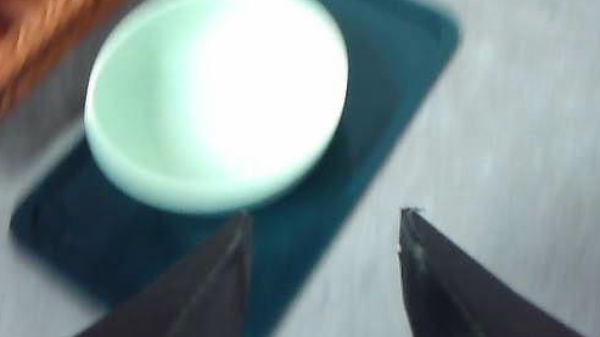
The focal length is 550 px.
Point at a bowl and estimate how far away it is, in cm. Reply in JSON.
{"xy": [219, 80], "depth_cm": 32.9}
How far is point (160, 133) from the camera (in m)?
0.310
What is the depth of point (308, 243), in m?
0.295
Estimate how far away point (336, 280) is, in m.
0.290
